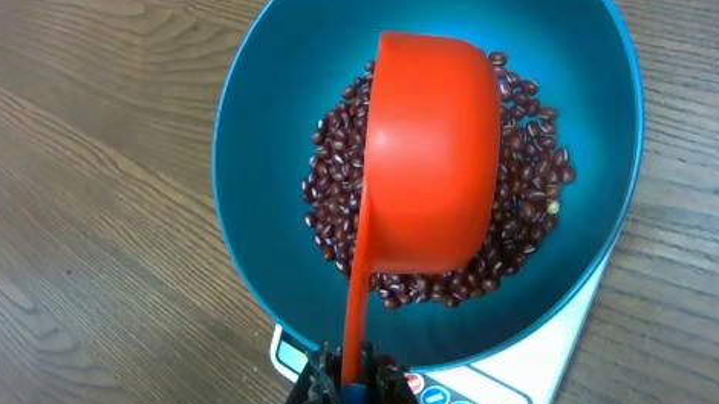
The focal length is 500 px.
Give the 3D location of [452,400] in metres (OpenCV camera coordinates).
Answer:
(0.045, 0.097, 0.242)

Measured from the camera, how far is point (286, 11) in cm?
21.5

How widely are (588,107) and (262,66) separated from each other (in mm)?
139

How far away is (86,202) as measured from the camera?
0.429m

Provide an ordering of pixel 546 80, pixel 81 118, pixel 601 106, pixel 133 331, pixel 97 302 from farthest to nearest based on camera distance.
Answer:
pixel 81 118, pixel 97 302, pixel 133 331, pixel 546 80, pixel 601 106

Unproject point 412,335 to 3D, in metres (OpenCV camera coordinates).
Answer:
(0.021, 0.053, 0.197)

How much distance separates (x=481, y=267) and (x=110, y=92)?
36.3 cm

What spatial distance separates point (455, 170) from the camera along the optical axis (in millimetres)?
111

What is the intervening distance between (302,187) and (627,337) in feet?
0.555

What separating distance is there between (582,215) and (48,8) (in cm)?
53.4

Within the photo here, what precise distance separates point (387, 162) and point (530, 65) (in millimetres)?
133

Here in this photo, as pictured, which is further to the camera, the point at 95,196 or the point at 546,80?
the point at 95,196

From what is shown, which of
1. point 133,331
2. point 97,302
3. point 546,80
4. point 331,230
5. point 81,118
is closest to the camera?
point 546,80

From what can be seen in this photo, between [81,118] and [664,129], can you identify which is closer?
[664,129]

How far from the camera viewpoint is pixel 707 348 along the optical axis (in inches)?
8.27

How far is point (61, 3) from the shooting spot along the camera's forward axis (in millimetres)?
479

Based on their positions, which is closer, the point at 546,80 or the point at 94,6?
the point at 546,80

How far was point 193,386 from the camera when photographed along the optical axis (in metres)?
0.349

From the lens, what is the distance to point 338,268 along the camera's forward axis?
0.233m

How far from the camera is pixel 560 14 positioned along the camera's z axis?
177mm

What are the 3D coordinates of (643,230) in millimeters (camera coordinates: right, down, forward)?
(131, 13, 226)

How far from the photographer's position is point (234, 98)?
220 mm

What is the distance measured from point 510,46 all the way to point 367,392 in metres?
0.182
